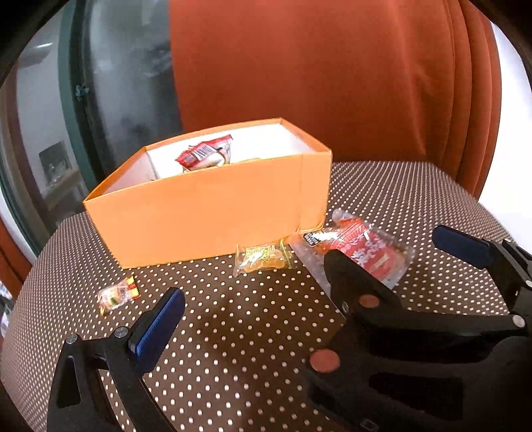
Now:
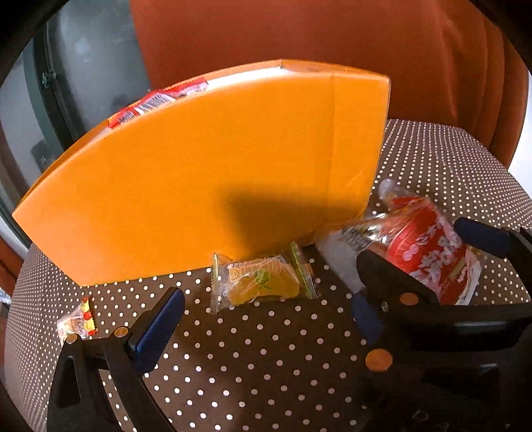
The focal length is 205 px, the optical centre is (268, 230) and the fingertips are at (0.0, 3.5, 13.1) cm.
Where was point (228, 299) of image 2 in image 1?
[243, 269]
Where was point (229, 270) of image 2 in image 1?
[243, 253]
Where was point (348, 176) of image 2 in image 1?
[313, 204]
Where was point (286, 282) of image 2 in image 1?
[277, 260]
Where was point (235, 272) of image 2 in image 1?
[247, 254]
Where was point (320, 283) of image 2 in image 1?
[297, 262]
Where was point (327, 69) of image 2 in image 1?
[305, 139]
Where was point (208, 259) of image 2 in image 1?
[231, 249]
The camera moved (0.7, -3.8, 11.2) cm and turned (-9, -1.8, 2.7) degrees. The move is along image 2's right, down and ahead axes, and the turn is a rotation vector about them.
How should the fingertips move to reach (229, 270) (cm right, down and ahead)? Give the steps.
Match in image 1: (243, 253)
Lens distortion: small
With the camera's turn undone = (243, 253) rotated by (9, 1.8, -2.7) degrees = (250, 222)
Disparity in y = 222 - 270 = -48 px
Pixels from centre = 222 - 230 = -8 px
Depth = (focal length * move down - pixels from centre * move ahead) / disparity = (205 * (-3.8) - (-8) * 11.2) / (-48) = (-779 - (-89.6)) / (-48) = -689.4 / (-48) = 14.4 cm
Right of the camera = (x - centre x) * depth / focal length = (229 - 268) * 14.4 / 205 = -2.7 cm
Down from the camera = (y - centre y) * depth / focal length = (270 - 230) * 14.4 / 205 = 2.8 cm
Offset = (right, down, depth) - fingertips = (-2.7, 2.8, 14.4) - (0.0, 3.5, 13.1) = (-2.7, -0.7, 1.3) cm
Would the fingertips close on that exact spot? maybe
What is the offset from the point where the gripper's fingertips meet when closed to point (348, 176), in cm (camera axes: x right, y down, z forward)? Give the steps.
Match in image 1: (313, 204)
Lens distortion: too large to triangulate
Estimated depth: about 11.8 cm
Right of the camera: about 5.1 cm
Down from the camera: about -3.3 cm
Offset = (right, down, depth) - fingertips = (5.1, -3.3, 11.8) - (0.0, 3.5, 13.1) = (5.1, -6.8, -1.3) cm
Would the fingertips close on that exact spot? no
